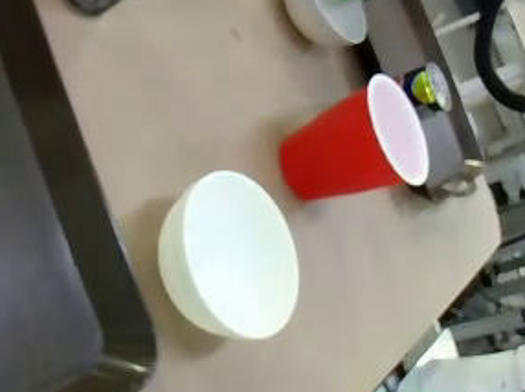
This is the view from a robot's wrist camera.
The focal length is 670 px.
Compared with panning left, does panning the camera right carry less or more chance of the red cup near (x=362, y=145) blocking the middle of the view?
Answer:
more
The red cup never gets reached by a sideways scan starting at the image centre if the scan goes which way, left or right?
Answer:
left
